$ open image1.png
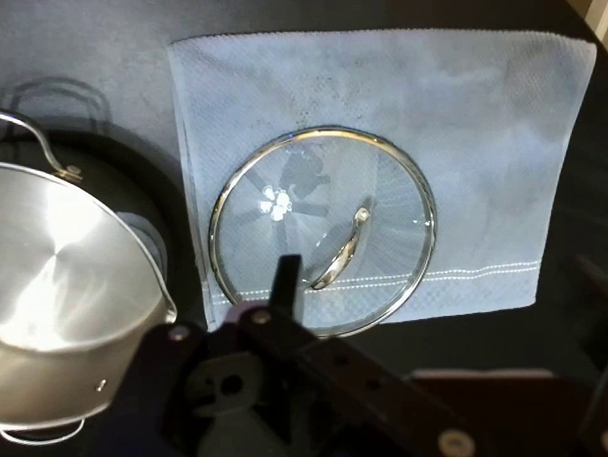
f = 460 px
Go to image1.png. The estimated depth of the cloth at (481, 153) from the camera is 50 cm.
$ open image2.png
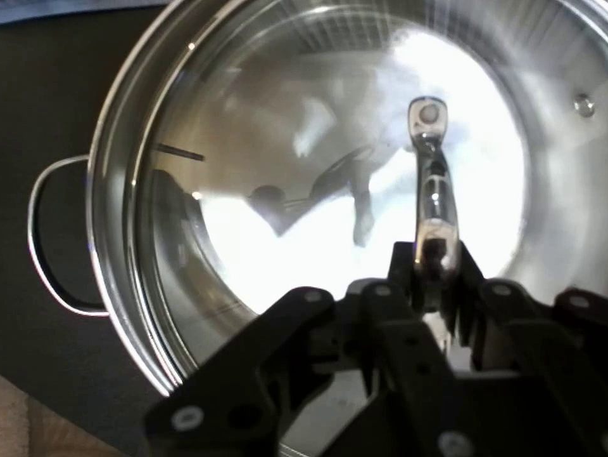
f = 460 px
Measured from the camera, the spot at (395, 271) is 14 cm away.
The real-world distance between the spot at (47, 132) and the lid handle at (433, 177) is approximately 25 cm.
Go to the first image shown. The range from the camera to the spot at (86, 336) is 52 cm.
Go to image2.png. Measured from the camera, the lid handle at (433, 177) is 16 cm away.
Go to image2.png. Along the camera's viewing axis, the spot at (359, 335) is 12 cm out.
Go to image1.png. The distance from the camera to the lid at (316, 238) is 53 cm.
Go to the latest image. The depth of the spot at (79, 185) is 31 cm.
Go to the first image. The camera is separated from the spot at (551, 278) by 59 cm.
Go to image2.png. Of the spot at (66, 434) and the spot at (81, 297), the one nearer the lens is the spot at (81, 297).
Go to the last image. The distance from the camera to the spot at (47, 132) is 30 cm.
